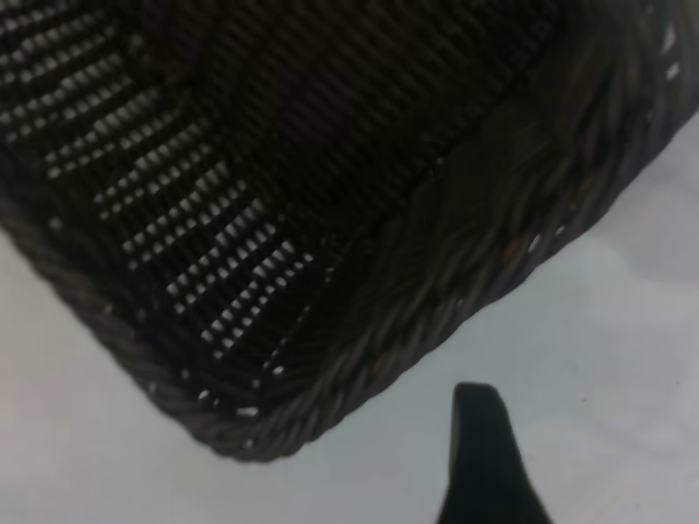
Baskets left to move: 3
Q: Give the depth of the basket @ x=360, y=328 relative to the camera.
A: 17.2 centimeters
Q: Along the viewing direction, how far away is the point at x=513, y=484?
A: 9.1 centimeters
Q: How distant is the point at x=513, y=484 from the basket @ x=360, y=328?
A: 8.4 centimeters
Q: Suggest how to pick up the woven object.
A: Grip it firmly by its thick rim and lift slowly so it stays level.
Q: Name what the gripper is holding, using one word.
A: Nothing
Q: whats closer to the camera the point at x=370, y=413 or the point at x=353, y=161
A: The point at x=353, y=161
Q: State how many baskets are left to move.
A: 3 baskets
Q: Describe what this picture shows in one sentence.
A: A dark woven basket sits on a pale surface, with a black gripper finger visible at the bottom edge.
